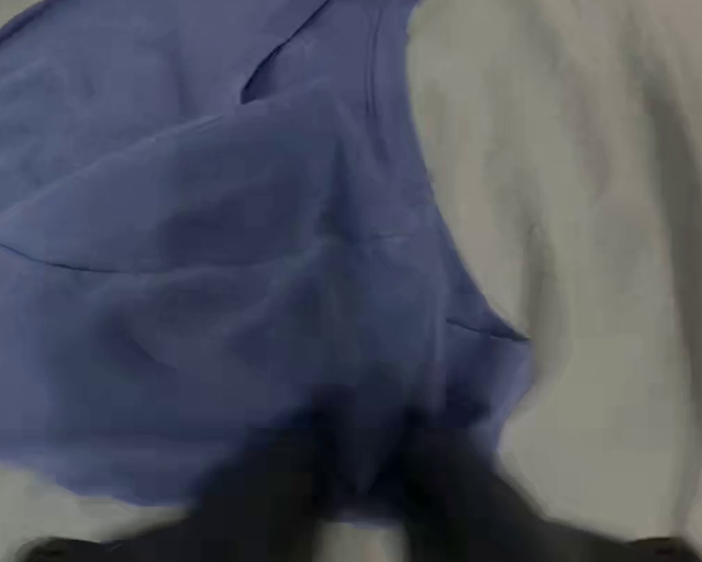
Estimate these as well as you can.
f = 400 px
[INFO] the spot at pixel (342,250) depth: 13.2 centimeters
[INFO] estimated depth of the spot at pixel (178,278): 13.8 centimeters
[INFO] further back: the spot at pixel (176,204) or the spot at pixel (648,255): The spot at pixel (176,204)
